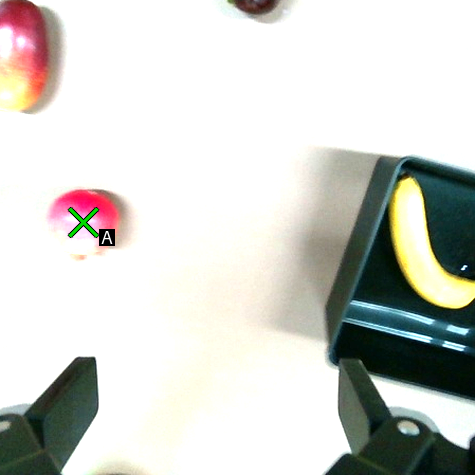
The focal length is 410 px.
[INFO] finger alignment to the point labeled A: 0.173 m left / 0.039 m up.
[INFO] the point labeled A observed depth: 0.465 m.
